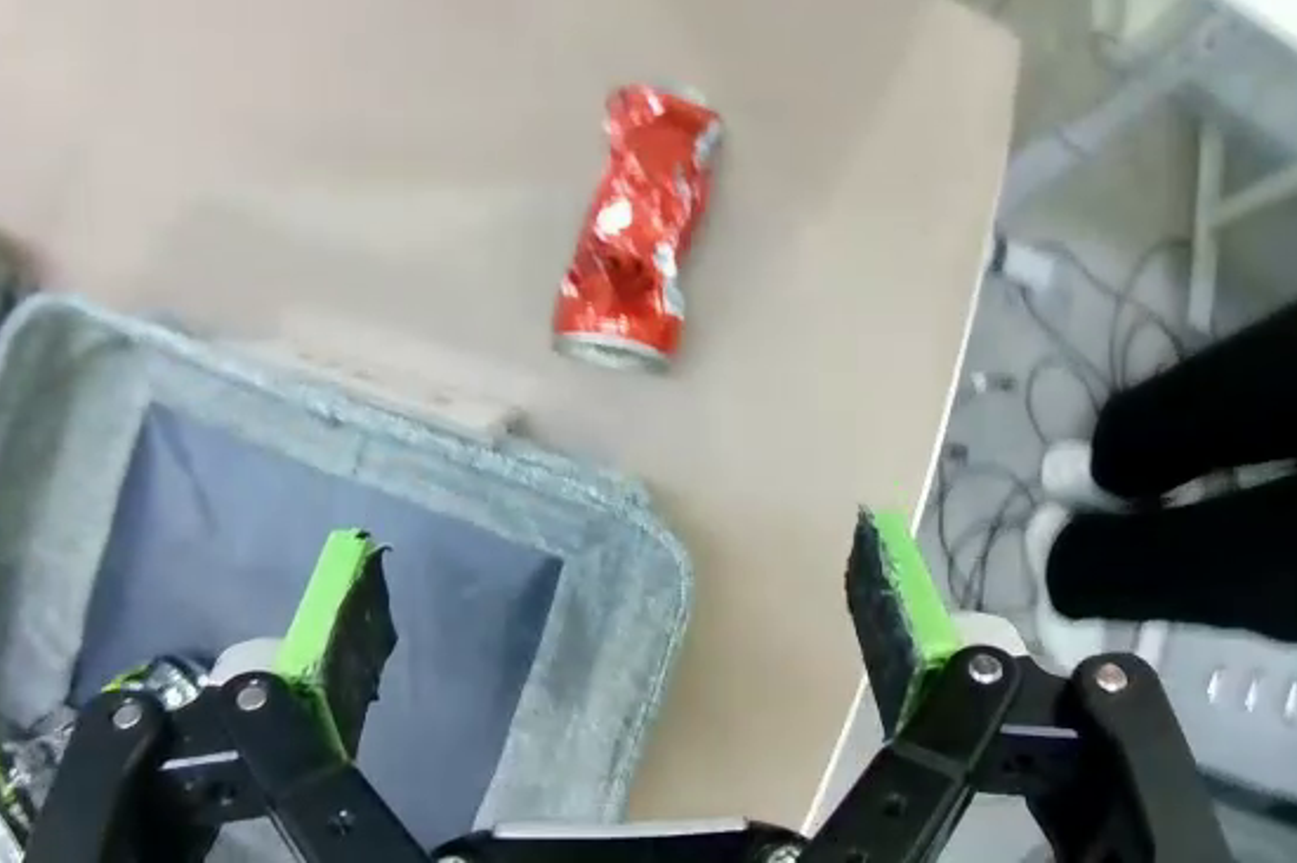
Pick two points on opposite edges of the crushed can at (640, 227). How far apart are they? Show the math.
True span ≈ 4.6 cm
Edges: (587, 214), (693, 240)
Span in pixels = sqrt((693 - 587)^2 + (240 - 214)^2) = 109 px
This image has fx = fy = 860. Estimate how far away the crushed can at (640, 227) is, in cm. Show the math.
Depth = focal length * true span / span in pixels = 860 * 4.6 / 109 = 36.3 cm
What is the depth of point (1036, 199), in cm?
131.9
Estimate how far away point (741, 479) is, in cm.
37.0
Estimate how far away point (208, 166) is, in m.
0.394
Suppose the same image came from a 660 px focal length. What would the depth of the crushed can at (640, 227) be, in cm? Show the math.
Depth = focal length * true span / span in pixels = 660 * 4.6 / 109 = 27.9 cm
